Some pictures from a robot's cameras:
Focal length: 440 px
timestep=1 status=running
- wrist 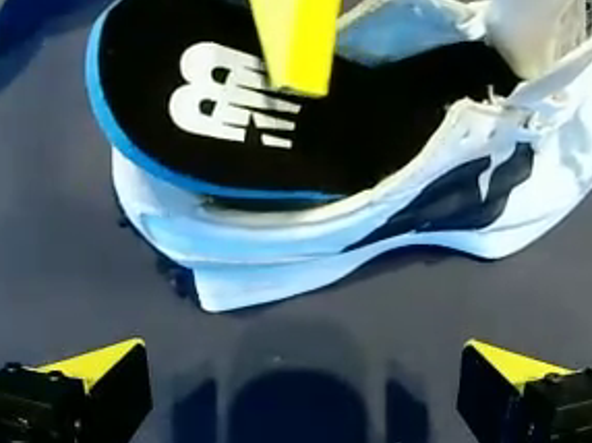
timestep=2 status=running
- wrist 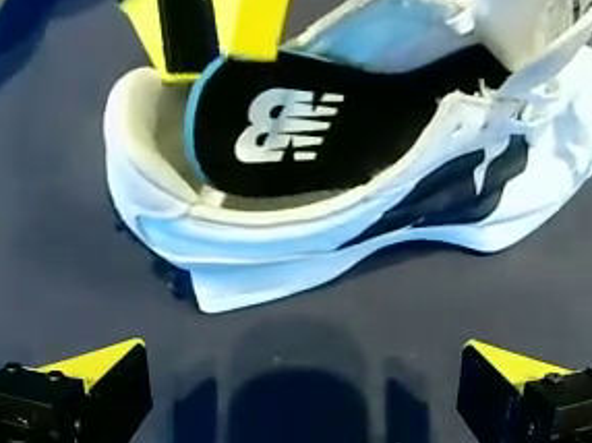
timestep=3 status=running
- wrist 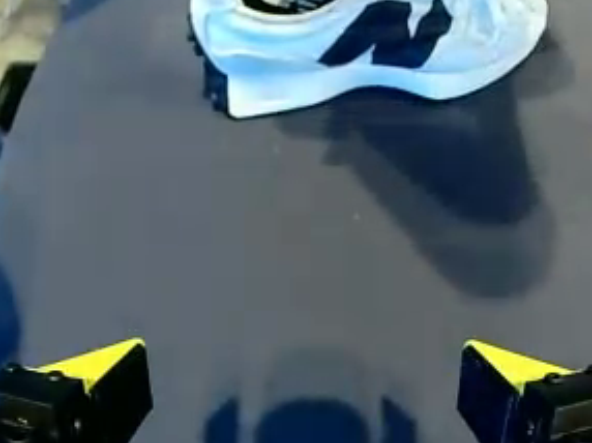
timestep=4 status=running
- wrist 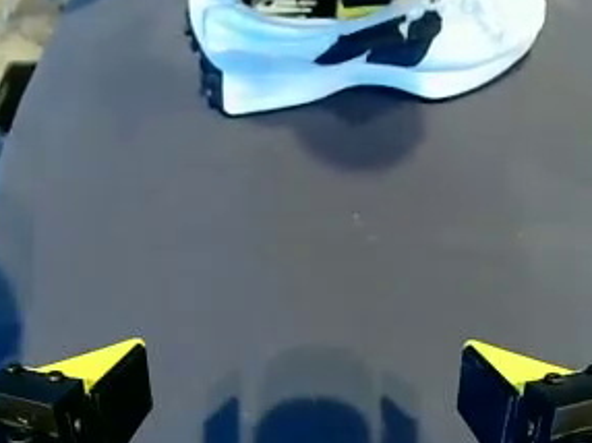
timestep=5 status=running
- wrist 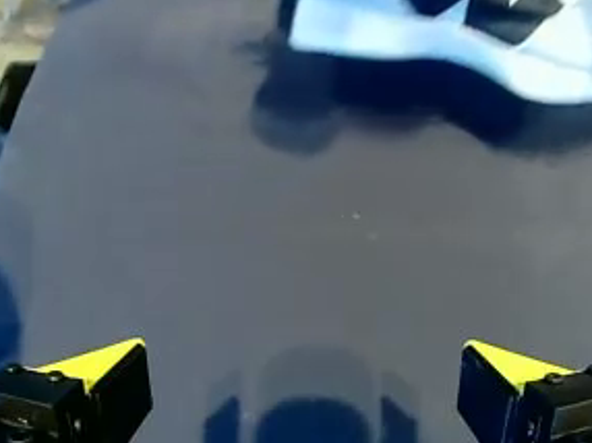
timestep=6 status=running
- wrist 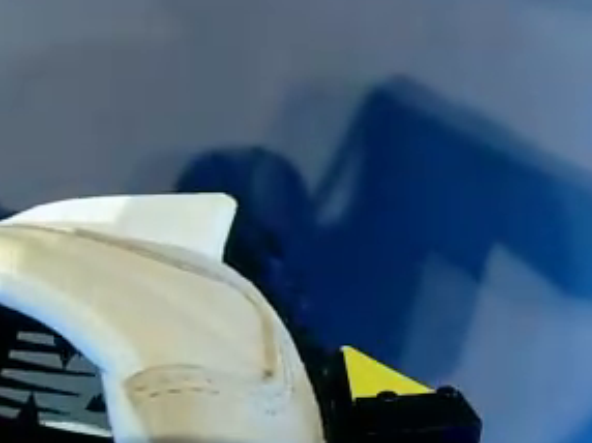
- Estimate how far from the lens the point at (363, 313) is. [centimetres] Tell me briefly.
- Around 25.1 centimetres.
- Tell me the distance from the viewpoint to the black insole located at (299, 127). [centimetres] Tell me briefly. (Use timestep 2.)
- Its depth is about 16.7 centimetres.
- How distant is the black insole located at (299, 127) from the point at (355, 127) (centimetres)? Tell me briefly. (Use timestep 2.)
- approx 2.7 centimetres
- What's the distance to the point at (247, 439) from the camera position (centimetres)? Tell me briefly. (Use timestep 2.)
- The camera is 19.9 centimetres from the point at (247, 439).
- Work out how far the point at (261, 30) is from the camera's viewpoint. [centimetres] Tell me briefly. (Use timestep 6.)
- Its depth is about 23.1 centimetres.
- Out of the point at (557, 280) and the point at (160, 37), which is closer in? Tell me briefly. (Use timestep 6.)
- The point at (160, 37) is closer.
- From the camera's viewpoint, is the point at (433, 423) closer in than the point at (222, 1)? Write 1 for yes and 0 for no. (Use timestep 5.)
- 1
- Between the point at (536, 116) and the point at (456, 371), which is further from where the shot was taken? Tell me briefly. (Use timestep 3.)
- The point at (536, 116) is deeper.
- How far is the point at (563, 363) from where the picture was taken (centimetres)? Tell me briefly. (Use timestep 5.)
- Its depth is about 24.1 centimetres.
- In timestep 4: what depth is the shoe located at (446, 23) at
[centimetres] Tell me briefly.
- About 27.0 centimetres.
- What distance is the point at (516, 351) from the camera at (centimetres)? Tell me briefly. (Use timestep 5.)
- About 24.9 centimetres from the camera.
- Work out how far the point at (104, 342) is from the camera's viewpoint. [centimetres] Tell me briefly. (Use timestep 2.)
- It's 21.6 centimetres away.
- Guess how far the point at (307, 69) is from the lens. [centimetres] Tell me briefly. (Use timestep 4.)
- It's about 28.9 centimetres away.
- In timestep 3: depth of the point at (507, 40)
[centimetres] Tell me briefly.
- Depth: 28.0 centimetres.
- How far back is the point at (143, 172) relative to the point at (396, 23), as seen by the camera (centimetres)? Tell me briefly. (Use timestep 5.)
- by 7.1 centimetres
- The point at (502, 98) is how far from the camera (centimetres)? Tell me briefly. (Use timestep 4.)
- 31.5 centimetres, roughly.
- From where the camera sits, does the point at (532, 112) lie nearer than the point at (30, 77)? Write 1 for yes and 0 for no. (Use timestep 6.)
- 0
